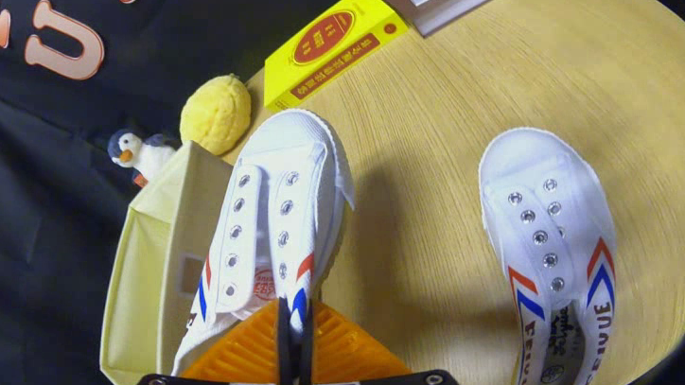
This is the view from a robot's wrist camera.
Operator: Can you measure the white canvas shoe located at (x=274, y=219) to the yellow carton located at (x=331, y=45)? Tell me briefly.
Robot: They're about 14.8 inches apart.
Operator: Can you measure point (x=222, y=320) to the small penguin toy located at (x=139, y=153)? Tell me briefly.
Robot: They're about 26.9 inches apart.
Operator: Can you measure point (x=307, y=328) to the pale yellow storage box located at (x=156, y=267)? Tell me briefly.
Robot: They're about 13.3 inches apart.
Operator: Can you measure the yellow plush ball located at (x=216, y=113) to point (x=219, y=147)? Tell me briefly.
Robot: They're about 3.1 inches apart.
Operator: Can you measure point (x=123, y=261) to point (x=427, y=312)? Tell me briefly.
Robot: They're about 14.1 inches apart.
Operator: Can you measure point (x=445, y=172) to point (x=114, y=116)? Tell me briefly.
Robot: They're about 41.5 inches apart.
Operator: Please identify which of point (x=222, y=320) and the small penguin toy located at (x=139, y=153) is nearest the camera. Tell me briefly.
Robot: Point (x=222, y=320) sits closer.
